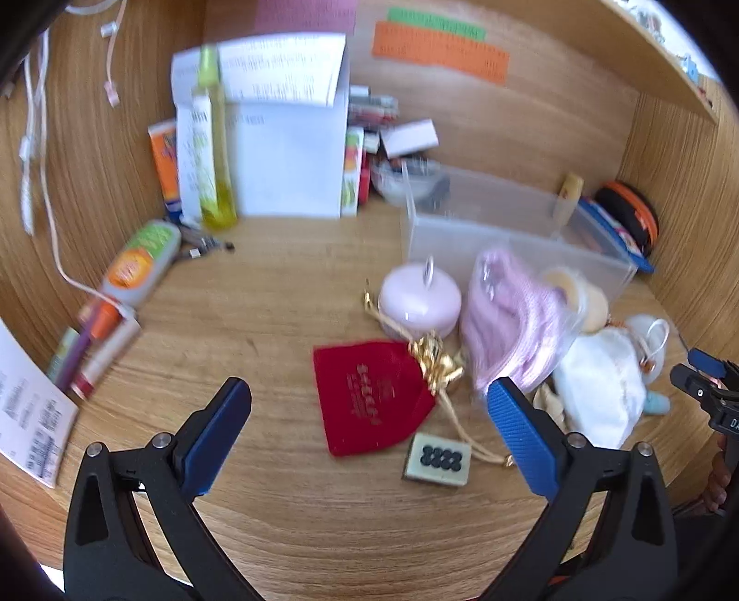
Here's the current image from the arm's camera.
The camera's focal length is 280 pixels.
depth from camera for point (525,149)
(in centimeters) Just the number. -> 38.7
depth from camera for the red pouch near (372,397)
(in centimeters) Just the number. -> 16.4
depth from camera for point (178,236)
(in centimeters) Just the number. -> 24.6
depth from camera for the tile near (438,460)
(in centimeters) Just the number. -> 12.8
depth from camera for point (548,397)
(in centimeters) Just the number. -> 16.1
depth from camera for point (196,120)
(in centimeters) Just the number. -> 20.6
